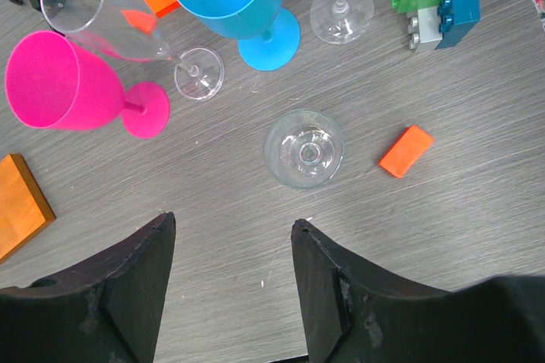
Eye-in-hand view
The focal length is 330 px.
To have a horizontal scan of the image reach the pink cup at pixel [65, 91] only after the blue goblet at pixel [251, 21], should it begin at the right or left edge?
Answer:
Right.
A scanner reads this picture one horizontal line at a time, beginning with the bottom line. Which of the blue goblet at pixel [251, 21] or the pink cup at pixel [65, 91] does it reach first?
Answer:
The pink cup.
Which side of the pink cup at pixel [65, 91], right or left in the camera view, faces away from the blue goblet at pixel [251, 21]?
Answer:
Left.
